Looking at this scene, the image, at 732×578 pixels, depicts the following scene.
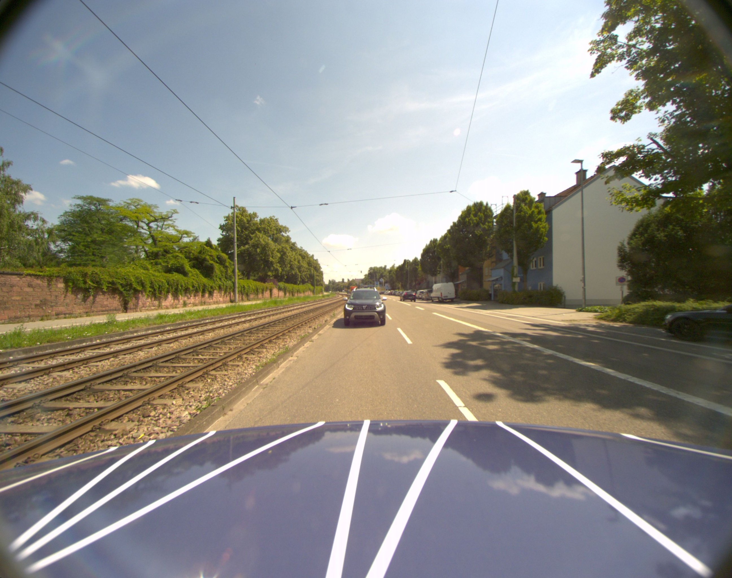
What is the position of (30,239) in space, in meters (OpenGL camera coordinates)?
(-28.61, 4.47, -21.82)

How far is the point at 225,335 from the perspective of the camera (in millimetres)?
10218

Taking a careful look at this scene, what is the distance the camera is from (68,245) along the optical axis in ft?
208

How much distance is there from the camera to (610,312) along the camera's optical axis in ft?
42.5

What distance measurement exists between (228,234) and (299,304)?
29014mm

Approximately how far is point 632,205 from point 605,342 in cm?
846

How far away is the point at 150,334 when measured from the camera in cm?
1000

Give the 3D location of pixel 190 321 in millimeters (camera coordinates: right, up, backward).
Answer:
(-8720, -1448, -12646)

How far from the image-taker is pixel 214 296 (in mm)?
24745

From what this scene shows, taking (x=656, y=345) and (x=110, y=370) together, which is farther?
(x=656, y=345)

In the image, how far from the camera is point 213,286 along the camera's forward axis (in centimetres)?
2405

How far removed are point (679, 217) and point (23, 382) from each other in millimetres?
24688

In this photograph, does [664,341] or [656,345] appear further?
[664,341]

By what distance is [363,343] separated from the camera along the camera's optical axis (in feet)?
26.5

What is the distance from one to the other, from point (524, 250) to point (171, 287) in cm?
3392

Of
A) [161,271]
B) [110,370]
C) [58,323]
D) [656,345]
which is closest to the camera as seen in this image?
[110,370]

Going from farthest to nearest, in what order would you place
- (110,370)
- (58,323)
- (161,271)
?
(161,271) > (58,323) > (110,370)

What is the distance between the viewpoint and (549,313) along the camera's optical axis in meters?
17.1

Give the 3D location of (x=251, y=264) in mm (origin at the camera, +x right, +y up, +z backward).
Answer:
(-19766, 4758, -43867)

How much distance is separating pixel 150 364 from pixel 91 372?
985mm

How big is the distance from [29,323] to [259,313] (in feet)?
32.4

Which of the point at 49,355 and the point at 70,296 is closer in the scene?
the point at 49,355

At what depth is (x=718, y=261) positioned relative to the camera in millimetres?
11962
